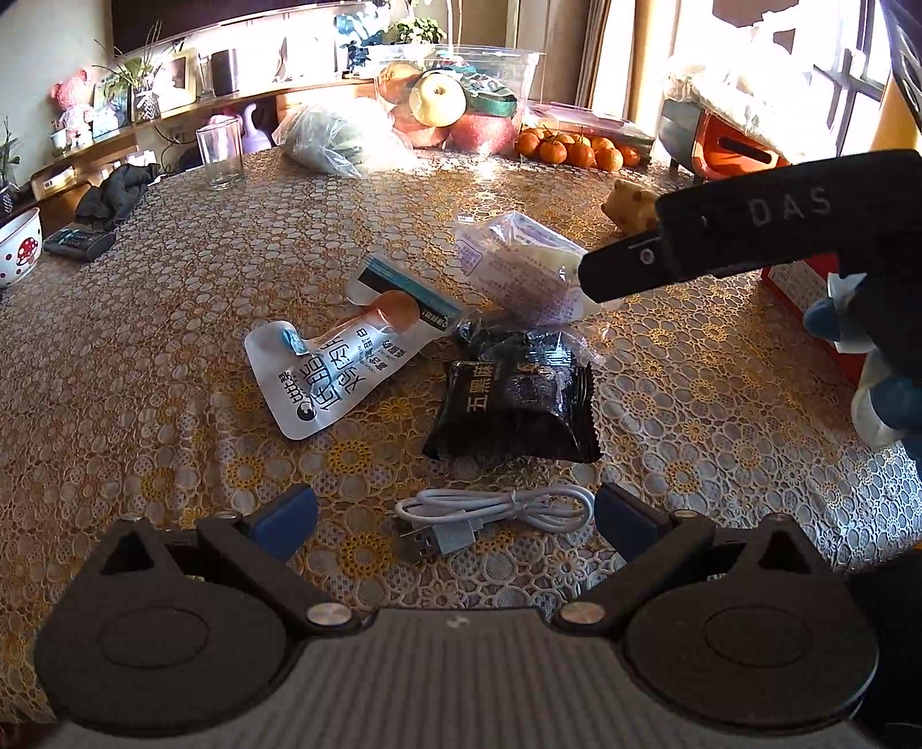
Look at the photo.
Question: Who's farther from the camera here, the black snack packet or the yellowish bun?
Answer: The yellowish bun

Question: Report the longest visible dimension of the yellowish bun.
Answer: 86 millimeters

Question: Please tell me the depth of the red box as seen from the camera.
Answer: 272 millimeters

